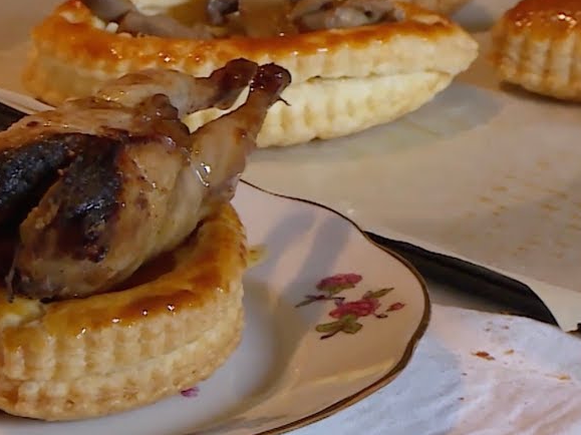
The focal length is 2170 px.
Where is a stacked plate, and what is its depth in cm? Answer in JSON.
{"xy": [256, 395], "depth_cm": 60.8}
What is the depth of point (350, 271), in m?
0.651
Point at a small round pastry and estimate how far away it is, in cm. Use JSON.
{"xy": [312, 60], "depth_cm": 79.4}
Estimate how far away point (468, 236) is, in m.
0.732
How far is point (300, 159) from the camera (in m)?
0.801
